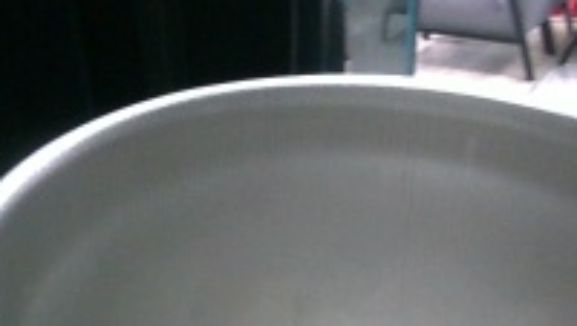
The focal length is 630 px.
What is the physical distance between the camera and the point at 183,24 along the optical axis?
4.972 ft

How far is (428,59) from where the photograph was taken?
3.49 metres

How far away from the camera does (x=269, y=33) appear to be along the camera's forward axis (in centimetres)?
142.3

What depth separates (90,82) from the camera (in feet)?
4.68

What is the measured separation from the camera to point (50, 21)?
130.7cm

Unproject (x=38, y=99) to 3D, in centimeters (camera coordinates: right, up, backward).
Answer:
(-52.0, 13.1, -131.8)

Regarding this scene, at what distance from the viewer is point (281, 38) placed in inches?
55.78

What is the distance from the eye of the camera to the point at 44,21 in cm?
129.3

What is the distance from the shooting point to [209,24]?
4.874 feet

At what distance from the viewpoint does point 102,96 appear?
4.814 feet

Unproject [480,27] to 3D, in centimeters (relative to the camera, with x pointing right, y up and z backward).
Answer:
(99.7, 70.2, -329.1)

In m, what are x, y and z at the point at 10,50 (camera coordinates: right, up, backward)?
(-0.542, 0.218, -1.236)
